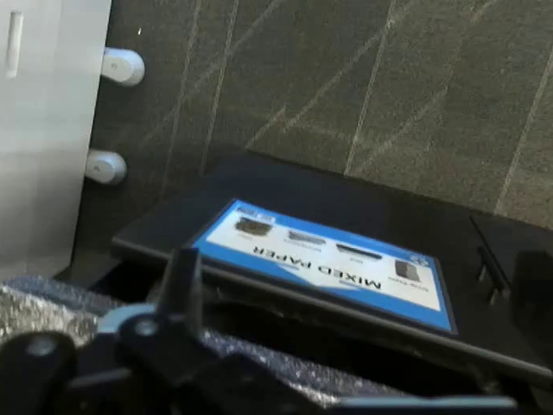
When you look at this photo, can you tell me which of the two, the spot at (154, 343) or the spot at (508, 244), is positioned farther away from the camera that took it?
Comparing the spot at (508, 244) and the spot at (154, 343), the more distant object is the spot at (508, 244).

how much farther is the spot at (45, 263) compared to the spot at (291, 186)
Use inches. No need to be exact.
Relative to the camera, the spot at (45, 263) is deeper than the spot at (291, 186) by 9 inches.

Where along the depth axis is the spot at (173, 122), counting from the camera? Use inches. No need to be exact.
In camera coordinates, the spot at (173, 122) has a depth of 50 inches.

How far away does the spot at (488, 351) sit from the point where this was shot? Use inches. No need to be exact.
The picture puts the spot at (488, 351) at a depth of 22 inches.

How far back from the lens is the spot at (236, 85)? Use inches. No need to be exact.
From where the picture was taken, the spot at (236, 85) is about 48 inches away.

How far is the spot at (488, 351) to the spot at (291, 186)? Use inches. No need to be exact.
The estimated distance from the spot at (291, 186) to the spot at (488, 351) is 20 inches.

How far is it from the spot at (173, 122) over to the spot at (508, 244)? Use inches. No need to be exact.
As the crow flies, the spot at (173, 122) to the spot at (508, 244) is 28 inches.

